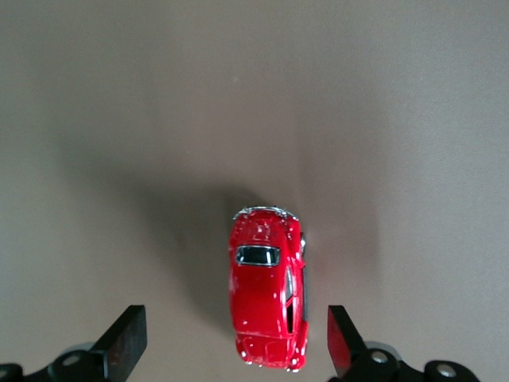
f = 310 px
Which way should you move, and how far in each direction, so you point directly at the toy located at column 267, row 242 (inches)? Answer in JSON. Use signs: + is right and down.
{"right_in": 0.6, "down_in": -1.5}
